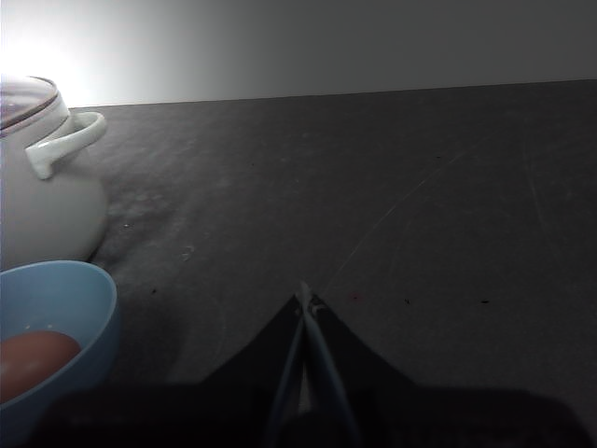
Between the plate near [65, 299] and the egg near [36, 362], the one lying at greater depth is the plate.
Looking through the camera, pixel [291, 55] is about 72 centimeters away.
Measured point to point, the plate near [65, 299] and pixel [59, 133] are 12 centimeters apart.
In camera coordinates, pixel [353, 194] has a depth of 44 centimeters.
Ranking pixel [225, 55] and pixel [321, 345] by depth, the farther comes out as pixel [225, 55].
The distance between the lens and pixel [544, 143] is 50 centimeters.
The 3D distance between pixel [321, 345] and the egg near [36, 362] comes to 21 centimeters.
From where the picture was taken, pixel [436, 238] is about 36 centimeters away.
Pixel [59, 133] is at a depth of 32 centimeters.
